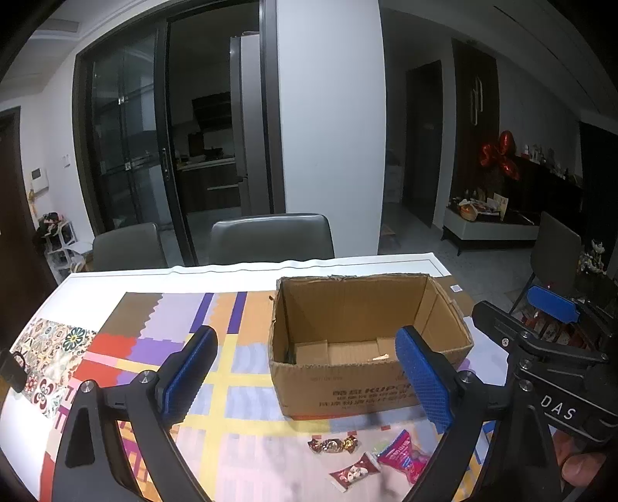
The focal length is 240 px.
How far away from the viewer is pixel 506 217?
74.47 inches

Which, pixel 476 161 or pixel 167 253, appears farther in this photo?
pixel 476 161

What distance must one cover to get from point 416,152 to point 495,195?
1.264 meters

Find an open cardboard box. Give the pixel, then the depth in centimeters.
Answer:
(347, 390), 23.7 centimeters

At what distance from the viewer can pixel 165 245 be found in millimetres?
1559

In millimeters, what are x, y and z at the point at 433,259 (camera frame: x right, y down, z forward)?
(391, -10, 653)

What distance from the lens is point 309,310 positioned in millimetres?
361

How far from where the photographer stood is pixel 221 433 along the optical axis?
0.263 meters

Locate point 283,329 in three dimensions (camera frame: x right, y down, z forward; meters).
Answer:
(-0.033, 0.097, 0.337)

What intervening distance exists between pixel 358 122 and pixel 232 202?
2500 millimetres

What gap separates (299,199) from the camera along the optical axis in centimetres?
133.9

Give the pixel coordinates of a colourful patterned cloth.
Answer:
[216, 367]

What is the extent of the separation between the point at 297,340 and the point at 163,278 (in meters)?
0.471

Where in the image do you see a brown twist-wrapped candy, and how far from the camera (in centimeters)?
[333, 445], 23.7 centimeters

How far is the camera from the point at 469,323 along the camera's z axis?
0.416 metres

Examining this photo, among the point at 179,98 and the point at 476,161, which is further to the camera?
the point at 179,98

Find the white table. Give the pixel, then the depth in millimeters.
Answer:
(116,278), 620 millimeters

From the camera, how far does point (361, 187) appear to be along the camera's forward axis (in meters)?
1.318

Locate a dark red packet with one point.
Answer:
(353,472)

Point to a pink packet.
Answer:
(405,456)

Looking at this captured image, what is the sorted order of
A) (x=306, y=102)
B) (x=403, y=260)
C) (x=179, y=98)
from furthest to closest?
(x=179, y=98) → (x=306, y=102) → (x=403, y=260)

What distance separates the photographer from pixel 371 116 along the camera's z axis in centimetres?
109.9

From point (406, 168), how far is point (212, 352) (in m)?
3.629
